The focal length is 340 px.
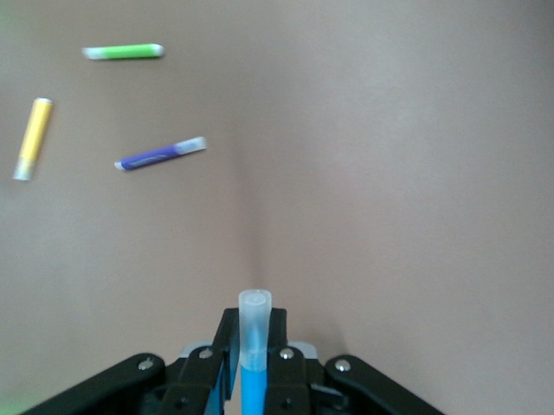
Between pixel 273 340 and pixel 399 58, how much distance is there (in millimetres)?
344

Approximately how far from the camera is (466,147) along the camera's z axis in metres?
0.332

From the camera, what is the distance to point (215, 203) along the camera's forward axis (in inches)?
16.34

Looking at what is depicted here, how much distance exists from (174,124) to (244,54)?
13.0cm

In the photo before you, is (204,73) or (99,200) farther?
(99,200)

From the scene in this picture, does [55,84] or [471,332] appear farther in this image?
[55,84]

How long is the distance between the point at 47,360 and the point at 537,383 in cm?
59.3

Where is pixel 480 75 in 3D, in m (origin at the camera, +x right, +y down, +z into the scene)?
(0.204, -0.135, 0.335)

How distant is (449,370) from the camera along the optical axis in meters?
0.317

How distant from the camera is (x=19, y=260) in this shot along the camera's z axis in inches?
20.26

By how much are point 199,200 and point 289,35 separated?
0.761 feet

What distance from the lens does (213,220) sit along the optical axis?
1.358 feet

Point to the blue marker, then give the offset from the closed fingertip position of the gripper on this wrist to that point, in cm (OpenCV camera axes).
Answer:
(253, 346), offset (-0.1, 0.3, -1.2)

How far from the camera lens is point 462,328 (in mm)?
317

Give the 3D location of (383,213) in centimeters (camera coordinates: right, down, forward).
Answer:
(11.0, 0.5, 35.1)

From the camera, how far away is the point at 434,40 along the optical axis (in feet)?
1.157

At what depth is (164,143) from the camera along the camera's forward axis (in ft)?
1.474

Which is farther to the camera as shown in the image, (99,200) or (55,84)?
(55,84)
